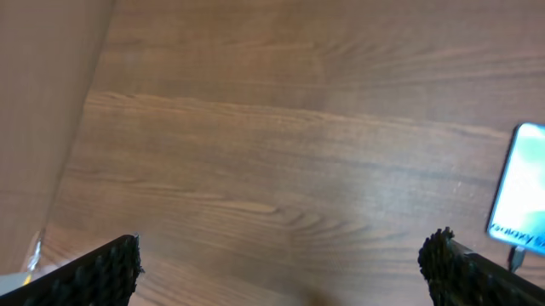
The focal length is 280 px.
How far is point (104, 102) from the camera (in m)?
0.578
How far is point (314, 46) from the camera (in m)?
0.473
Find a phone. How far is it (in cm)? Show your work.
Location: (517, 216)
Opposite edges: (516, 128), (516, 245)
Apparent size = 245 − 128 = 117 px
True size ≈ 15.2 cm
Distance from the camera = focal length × true size / apparent size = 280 × 15.2 / 117 = 36.4 cm
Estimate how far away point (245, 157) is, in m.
0.466
